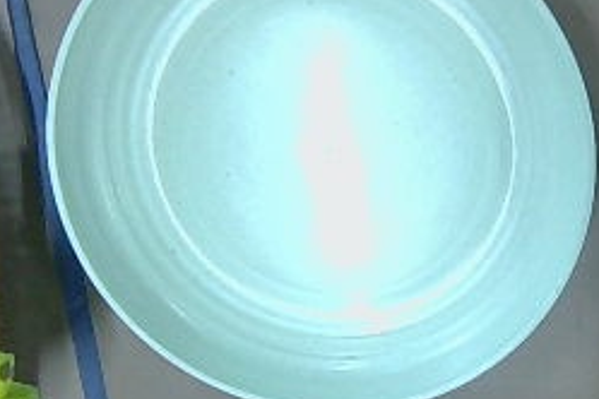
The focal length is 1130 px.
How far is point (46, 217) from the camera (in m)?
0.440
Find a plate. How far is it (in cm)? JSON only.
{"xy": [323, 159], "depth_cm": 41.6}
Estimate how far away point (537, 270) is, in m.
0.410
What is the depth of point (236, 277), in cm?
43.3
